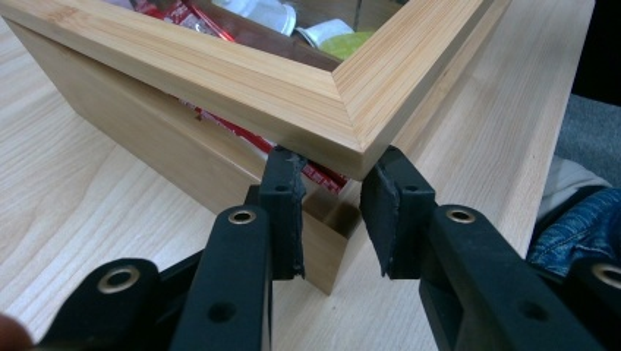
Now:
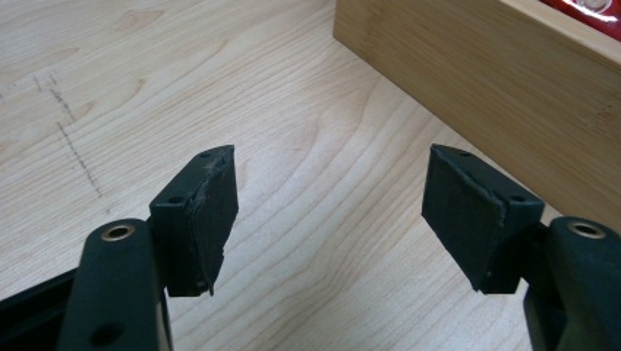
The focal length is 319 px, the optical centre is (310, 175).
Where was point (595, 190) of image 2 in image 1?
hidden
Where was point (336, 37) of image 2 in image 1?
[77, 112]
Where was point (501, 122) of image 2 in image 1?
[184, 178]
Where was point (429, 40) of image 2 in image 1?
[110, 115]
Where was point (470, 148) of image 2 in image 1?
[188, 201]
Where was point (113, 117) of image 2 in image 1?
out of view
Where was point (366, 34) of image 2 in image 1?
[85, 110]
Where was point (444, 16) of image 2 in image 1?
[100, 96]
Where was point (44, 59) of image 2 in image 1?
out of view
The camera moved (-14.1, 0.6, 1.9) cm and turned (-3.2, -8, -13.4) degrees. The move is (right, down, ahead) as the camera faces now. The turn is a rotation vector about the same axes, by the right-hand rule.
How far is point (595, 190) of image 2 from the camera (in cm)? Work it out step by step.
Same point in image 1: hidden, so can't triangulate
Estimated depth ≈ 14.4 cm
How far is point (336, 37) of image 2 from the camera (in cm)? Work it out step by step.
Same point in image 1: (77, 112)
Lens distortion: small
Corrected for the turn = (77, 112) rotated by (3.2, 8, 13.4) degrees = (157, 55)
Disparity in x = 157 - 336 = -179 px
Pixels from centre = 157 - 310 = -153 px
Depth = (focal length × move right - pixels from centre × move ahead) / disparity = (319 × (-14.1) - (-153) × 1.9) / (-179) = (-4497.9 - (-290.7)) / (-179) = -4207.2 / (-179) = 23.5 cm
